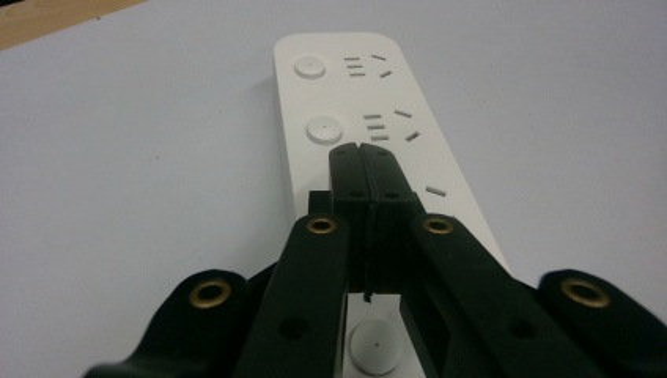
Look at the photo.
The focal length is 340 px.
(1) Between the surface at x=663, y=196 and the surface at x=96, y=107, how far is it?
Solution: 307mm
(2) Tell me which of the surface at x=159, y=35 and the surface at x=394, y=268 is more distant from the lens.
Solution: the surface at x=159, y=35
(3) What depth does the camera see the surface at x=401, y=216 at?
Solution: 82mm
